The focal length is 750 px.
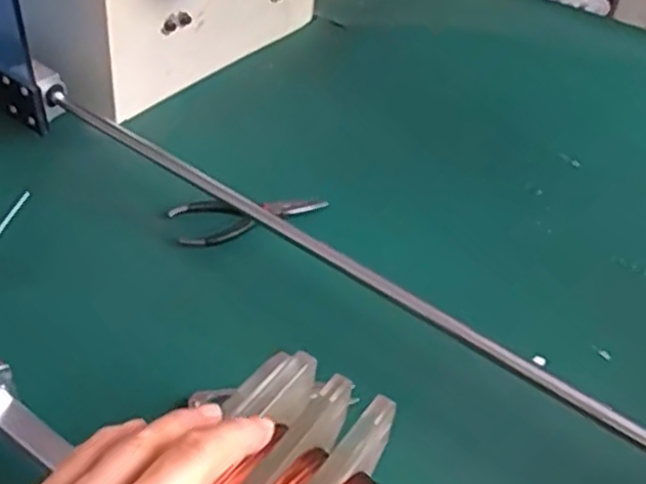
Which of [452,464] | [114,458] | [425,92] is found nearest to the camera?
[114,458]

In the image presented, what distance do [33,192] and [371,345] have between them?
31.5 centimetres

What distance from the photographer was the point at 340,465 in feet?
1.051

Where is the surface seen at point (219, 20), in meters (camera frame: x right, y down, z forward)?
(-0.105, -0.223, 0.740)

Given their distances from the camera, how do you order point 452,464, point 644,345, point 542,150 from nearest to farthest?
point 452,464 → point 644,345 → point 542,150

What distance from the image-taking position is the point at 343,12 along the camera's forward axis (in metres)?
0.904

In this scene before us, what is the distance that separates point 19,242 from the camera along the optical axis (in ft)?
1.835

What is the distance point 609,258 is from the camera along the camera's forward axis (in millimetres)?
613

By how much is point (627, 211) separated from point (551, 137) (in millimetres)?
122

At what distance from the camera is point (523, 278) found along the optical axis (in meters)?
0.585

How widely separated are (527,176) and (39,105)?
0.436m

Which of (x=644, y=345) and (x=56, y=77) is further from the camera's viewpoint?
(x=56, y=77)

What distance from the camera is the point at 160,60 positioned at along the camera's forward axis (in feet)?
2.285

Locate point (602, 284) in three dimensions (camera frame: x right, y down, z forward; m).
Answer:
(0.208, 0.031, 0.591)

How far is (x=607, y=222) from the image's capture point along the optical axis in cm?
64.7

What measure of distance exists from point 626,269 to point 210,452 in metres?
0.441

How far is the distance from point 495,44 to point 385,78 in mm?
197

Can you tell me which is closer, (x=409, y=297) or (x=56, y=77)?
(x=409, y=297)

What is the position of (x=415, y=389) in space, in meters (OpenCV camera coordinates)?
(0.056, 0.091, 0.474)

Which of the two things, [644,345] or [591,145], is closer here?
[644,345]

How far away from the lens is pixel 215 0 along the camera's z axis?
72.3 centimetres

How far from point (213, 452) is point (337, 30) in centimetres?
69.3

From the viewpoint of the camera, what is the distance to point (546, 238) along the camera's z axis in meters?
0.627
